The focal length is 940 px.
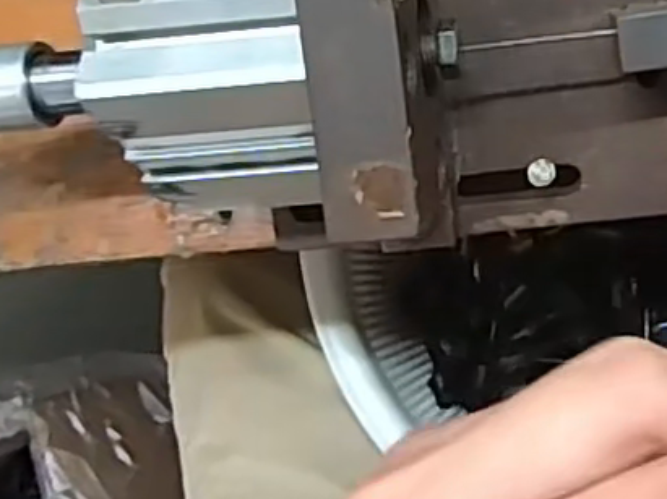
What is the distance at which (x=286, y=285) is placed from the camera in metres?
0.488

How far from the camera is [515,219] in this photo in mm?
260

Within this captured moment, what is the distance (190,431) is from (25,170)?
227 millimetres

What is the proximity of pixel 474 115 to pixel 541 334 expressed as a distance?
0.214 metres

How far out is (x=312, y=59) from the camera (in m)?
0.190

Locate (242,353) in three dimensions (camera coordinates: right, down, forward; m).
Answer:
(-0.042, 0.051, 0.494)

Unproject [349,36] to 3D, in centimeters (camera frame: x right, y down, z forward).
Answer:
(0.4, -4.2, 18.7)

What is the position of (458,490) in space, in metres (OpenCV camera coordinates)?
(0.020, 0.038, 0.150)

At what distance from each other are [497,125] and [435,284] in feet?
0.795

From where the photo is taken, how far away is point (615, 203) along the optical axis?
252 mm

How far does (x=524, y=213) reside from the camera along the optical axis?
25.9cm

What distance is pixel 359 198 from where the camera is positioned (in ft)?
0.637

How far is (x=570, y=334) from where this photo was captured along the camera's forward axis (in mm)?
432

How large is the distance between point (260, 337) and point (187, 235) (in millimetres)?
195

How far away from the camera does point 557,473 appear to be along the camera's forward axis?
5.78 inches

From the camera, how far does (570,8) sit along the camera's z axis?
0.239 meters

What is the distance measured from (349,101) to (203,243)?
0.406 ft
